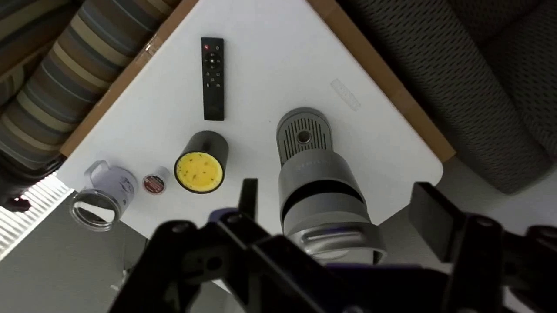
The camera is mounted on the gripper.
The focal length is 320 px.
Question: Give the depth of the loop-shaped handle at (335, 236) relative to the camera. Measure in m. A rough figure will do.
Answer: 0.30 m

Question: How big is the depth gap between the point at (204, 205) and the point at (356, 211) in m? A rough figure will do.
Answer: 0.39 m

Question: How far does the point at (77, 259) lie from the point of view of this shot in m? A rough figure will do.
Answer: 1.10 m

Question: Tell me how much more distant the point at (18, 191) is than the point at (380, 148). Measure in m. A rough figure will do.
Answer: 0.28 m

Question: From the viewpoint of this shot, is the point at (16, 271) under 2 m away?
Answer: yes

